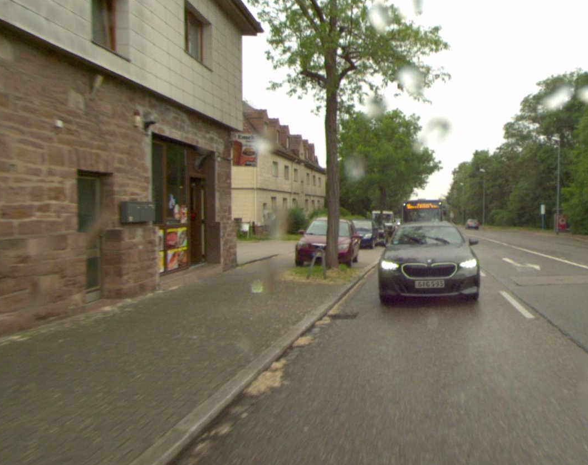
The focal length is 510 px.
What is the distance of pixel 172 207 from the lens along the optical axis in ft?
38.6

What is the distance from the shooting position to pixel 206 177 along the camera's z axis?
44.2ft

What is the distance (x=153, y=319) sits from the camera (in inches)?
340

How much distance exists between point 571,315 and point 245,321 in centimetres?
524

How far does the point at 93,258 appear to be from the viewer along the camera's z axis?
30.0 feet

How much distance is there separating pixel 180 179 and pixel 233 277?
2.95m

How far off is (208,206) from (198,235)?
0.73 m

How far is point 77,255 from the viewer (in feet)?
26.7

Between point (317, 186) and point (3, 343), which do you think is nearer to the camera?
point (3, 343)

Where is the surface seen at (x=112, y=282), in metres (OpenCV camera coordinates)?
(-2.71, 0.79, 9.23)

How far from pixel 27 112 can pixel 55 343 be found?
2888 mm

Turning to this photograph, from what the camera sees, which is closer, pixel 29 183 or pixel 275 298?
pixel 29 183

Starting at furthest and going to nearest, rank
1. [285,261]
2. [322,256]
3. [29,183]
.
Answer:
[285,261] → [322,256] → [29,183]

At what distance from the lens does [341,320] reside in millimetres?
8704

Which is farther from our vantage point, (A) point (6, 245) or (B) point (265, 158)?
(B) point (265, 158)

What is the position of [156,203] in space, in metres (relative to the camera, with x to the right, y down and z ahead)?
(-2.50, -0.59, 11.07)

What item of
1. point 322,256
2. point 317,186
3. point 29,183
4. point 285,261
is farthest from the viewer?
point 317,186

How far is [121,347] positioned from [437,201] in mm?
25894

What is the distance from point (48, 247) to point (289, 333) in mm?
3260

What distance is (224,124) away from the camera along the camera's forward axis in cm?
1338

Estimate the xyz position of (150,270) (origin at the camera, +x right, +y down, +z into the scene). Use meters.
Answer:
(-2.39, 0.67, 10.15)

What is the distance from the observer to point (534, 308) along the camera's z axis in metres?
8.39

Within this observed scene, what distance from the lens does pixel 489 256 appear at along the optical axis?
63.3ft
